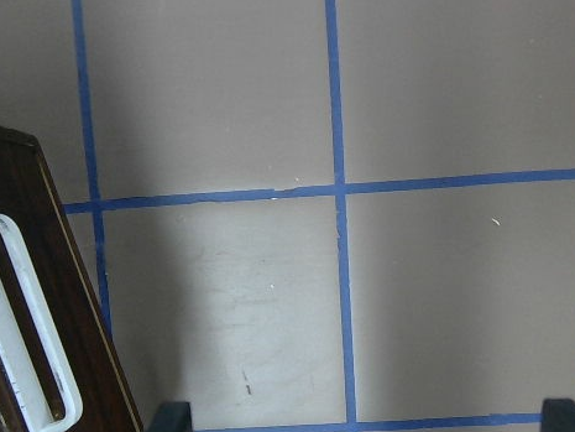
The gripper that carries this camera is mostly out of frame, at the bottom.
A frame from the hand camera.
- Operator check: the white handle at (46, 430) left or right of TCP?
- left
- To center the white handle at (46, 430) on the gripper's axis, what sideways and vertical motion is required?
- 8.3 inches to the left, then 4.7 inches down
